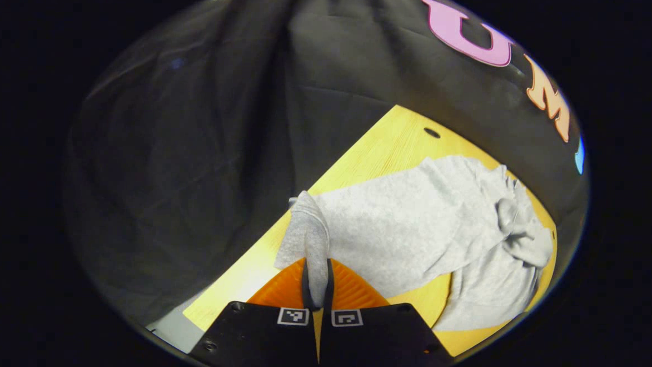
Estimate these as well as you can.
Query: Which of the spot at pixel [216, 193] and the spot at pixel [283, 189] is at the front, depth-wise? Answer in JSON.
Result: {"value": "spot at pixel [216, 193]"}
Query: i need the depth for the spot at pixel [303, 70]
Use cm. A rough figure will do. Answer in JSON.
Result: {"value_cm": 47}
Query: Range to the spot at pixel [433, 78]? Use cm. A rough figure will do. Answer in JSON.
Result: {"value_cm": 38}
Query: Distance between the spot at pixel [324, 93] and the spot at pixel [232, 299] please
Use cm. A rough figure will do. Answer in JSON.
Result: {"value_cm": 64}
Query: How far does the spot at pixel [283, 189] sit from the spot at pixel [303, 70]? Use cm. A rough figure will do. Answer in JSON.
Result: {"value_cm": 61}
